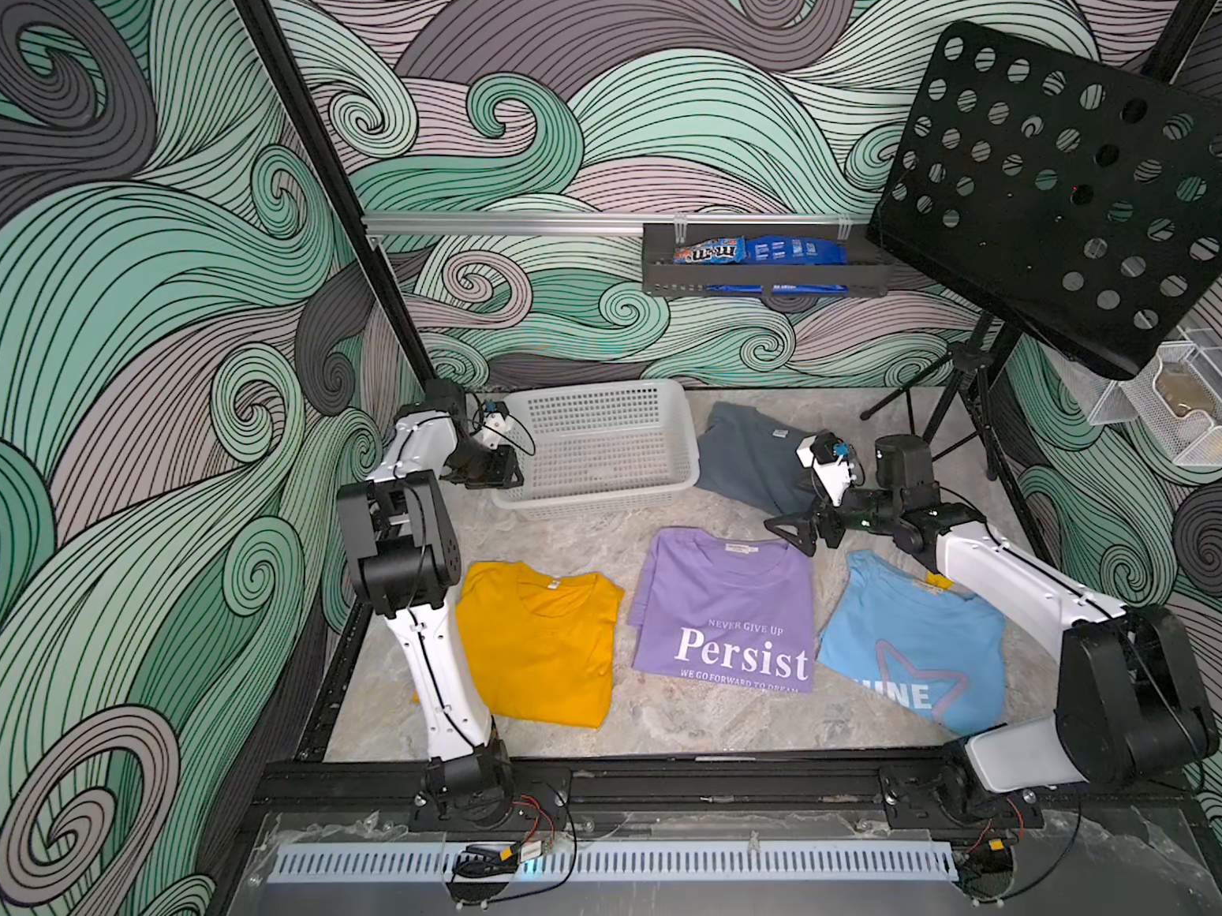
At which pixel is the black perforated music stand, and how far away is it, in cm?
(1051, 189), 66.0 cm
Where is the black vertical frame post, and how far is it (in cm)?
(280, 46), 76.5 cm
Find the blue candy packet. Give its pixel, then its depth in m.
(782, 250), 0.936 m
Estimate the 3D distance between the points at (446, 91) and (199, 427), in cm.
55.3
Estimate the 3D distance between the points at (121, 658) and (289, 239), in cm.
56.6
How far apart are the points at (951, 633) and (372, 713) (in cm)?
86.4
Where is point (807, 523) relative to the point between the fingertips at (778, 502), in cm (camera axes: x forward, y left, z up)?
-10.3, -2.1, -1.5
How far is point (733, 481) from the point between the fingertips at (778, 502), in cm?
21.0
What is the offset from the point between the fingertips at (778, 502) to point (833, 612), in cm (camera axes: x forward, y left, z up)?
6.3, -9.8, -18.1
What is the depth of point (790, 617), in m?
0.90
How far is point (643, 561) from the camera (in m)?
0.98
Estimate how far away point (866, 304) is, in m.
1.13
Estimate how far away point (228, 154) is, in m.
0.71
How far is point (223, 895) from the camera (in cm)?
69.2
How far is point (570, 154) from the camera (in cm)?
89.9
